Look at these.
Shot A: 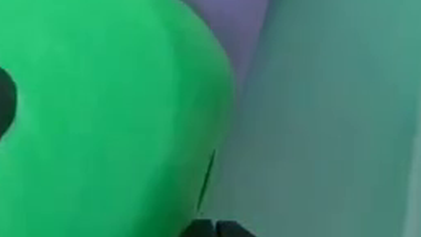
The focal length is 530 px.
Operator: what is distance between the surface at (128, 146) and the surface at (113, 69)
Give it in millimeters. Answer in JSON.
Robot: {"estimate_mm": 15}
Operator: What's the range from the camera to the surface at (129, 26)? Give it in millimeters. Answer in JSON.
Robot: {"estimate_mm": 100}
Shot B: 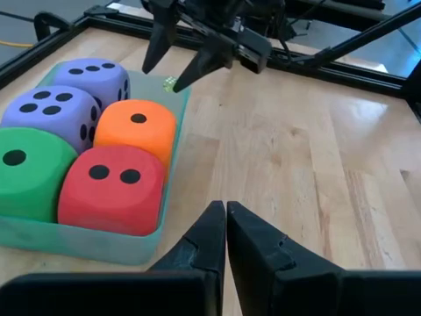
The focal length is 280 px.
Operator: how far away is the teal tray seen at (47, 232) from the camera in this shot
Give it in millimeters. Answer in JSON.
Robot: {"estimate_mm": 221}
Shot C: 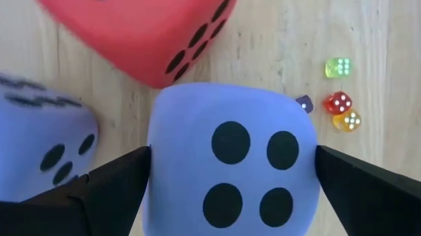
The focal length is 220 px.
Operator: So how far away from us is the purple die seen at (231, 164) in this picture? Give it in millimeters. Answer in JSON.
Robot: {"estimate_mm": 87}
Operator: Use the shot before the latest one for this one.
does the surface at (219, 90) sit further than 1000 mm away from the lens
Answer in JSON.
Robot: {"estimate": false}
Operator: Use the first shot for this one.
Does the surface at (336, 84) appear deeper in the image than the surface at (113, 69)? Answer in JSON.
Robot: {"estimate": true}
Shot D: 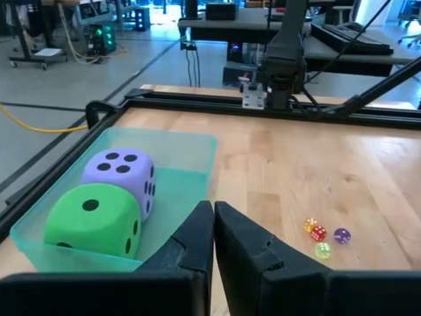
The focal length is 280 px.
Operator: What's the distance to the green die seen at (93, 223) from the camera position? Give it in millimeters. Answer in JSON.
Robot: {"estimate_mm": 259}
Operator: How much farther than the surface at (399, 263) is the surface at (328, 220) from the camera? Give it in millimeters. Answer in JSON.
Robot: {"estimate_mm": 54}
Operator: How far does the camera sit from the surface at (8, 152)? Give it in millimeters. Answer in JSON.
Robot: {"estimate_mm": 1972}
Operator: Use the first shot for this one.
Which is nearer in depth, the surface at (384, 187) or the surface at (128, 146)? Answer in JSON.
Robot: {"estimate": "surface at (128, 146)"}
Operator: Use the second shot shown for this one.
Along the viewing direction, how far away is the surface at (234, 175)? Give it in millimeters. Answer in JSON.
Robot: {"estimate_mm": 373}
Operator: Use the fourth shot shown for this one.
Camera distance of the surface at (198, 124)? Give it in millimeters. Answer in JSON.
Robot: {"estimate_mm": 627}
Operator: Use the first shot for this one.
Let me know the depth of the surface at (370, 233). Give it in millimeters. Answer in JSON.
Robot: {"estimate_mm": 167}
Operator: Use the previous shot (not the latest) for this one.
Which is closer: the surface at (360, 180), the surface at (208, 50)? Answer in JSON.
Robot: {"estimate": "surface at (360, 180)"}
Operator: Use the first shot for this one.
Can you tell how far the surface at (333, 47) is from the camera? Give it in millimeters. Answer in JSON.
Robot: {"estimate_mm": 198}
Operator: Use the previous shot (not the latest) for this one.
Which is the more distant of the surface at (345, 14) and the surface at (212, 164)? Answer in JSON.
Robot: {"estimate": "surface at (345, 14)"}
